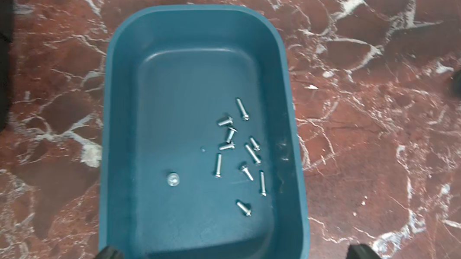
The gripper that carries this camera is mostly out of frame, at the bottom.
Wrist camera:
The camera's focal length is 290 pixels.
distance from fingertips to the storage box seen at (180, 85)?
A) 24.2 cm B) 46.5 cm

A) 24.2 cm

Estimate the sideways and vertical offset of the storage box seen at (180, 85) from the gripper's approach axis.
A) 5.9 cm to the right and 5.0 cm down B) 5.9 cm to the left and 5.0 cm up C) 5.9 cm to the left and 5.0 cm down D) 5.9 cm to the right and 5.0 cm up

C) 5.9 cm to the left and 5.0 cm down

